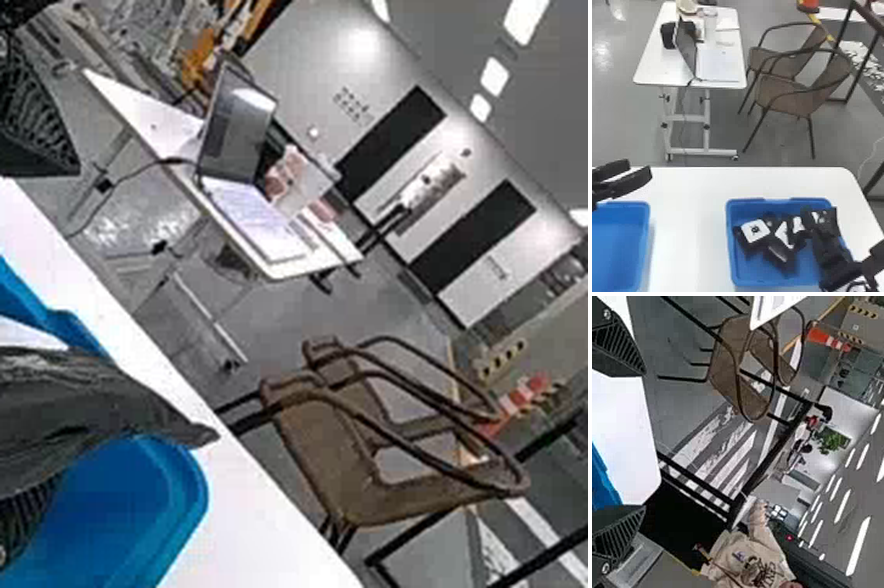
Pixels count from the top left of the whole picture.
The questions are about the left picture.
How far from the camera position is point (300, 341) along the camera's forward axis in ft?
10.88

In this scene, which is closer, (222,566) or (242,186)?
(222,566)

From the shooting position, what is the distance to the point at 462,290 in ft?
29.75

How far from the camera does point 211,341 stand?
241.9cm

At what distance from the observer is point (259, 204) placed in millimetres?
1418

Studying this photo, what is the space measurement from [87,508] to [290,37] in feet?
27.86

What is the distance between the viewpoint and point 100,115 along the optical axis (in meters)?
3.33

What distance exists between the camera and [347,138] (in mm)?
8287

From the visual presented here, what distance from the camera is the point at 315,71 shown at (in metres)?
8.02

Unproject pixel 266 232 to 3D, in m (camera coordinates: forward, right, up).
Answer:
(1.264, -0.063, 0.136)

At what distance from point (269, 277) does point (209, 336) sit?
139.2 cm

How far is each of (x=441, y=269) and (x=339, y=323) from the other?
198.63 inches

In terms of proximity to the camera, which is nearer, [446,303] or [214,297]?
[214,297]

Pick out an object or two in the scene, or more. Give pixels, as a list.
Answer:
- crumpled black packet (39, 425)

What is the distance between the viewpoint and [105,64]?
4052 millimetres

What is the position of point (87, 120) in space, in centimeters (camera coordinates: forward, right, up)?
(311.0, -115.7, 96.7)

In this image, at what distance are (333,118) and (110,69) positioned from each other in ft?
14.94

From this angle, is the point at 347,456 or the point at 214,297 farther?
the point at 214,297
